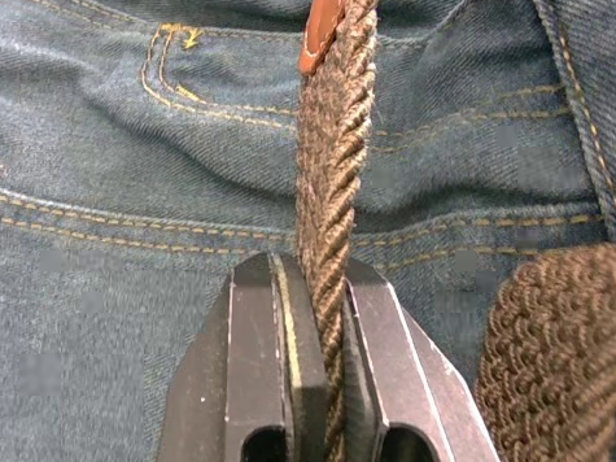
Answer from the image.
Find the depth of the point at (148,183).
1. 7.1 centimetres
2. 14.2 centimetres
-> 2
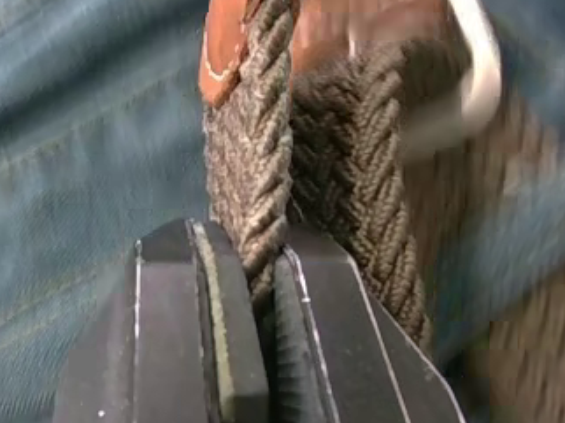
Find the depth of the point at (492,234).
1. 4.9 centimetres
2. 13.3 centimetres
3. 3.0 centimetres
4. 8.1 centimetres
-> 2
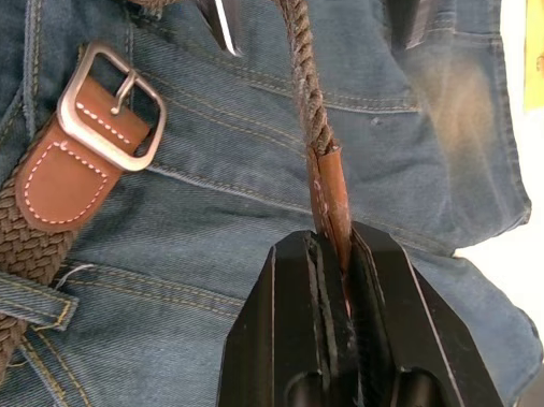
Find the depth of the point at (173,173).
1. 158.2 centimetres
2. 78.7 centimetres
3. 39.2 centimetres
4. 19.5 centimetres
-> 4
